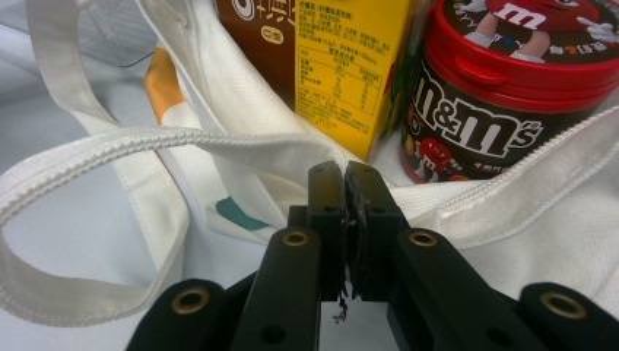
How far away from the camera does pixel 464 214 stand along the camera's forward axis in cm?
10.1

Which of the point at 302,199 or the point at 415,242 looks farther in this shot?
the point at 302,199

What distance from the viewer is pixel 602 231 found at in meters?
0.110

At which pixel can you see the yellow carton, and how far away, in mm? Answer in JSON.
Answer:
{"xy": [351, 66], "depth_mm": 121}

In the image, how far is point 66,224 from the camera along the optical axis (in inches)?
6.36

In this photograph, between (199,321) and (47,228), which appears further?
(47,228)

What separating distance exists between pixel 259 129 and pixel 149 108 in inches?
4.38

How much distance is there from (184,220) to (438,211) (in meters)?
0.116

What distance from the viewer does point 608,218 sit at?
0.113 meters

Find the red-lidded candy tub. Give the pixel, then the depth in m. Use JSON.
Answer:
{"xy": [504, 88], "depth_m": 0.097}

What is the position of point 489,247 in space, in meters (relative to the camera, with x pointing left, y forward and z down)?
(-0.067, 0.118, 0.027)

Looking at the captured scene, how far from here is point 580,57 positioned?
0.292ft

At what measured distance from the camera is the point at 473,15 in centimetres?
10.4

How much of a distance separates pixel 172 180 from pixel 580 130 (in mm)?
173

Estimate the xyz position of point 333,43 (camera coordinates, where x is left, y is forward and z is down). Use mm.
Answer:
(-9, 118, -49)

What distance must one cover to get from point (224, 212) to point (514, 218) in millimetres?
117

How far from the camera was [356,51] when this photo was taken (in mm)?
115

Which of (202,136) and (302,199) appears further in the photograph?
(302,199)

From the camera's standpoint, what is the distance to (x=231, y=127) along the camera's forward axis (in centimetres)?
15.4
